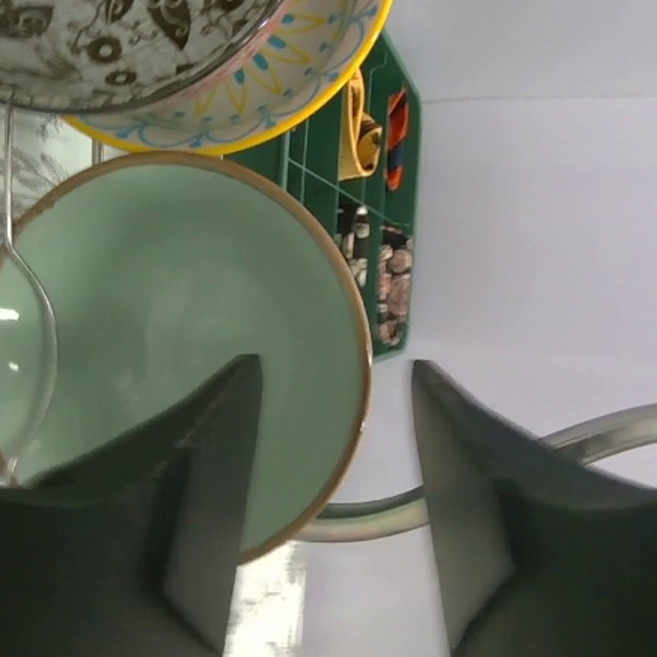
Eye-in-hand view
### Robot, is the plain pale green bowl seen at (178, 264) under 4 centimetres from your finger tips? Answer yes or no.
No

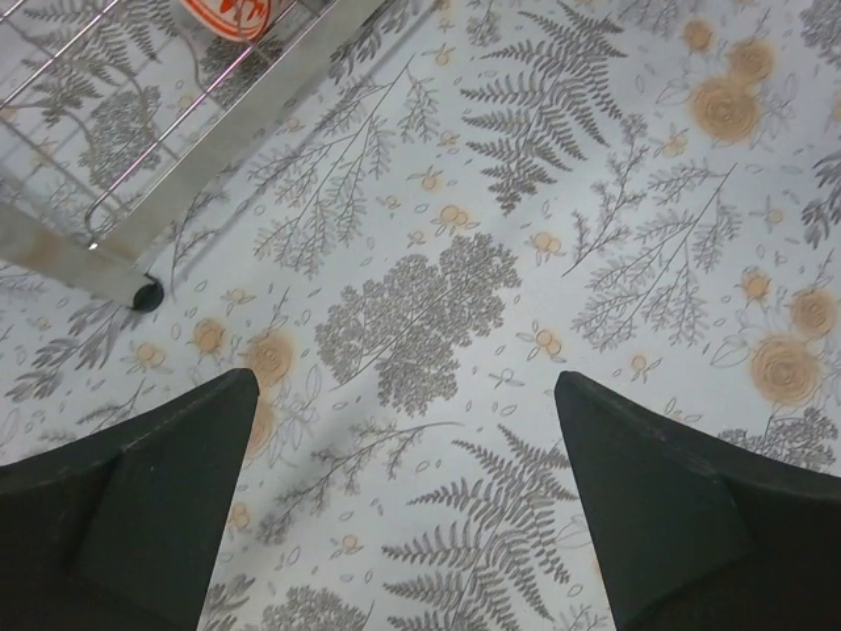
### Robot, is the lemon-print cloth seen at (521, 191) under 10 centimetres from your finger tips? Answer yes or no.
No

